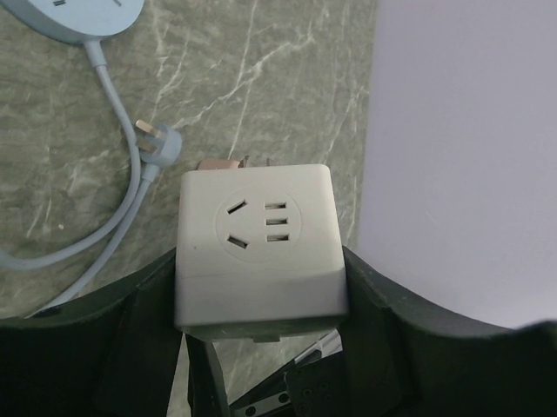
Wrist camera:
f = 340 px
the surface at (87, 213) to the surface at (213, 259) dist: 19.9 cm
deeper of the surface at (213, 259) and the surface at (146, 246): The surface at (146, 246)
viewer distance to the surface at (87, 213): 26.9 cm
distance from camera to the surface at (201, 234): 12.1 cm
the surface at (354, 46) distance from the surface at (146, 246): 53.2 cm
lens-to-surface at (354, 46) distance: 62.9 cm
depth of the surface at (470, 59): 62.6 cm
the surface at (468, 249) z-depth: 64.3 cm
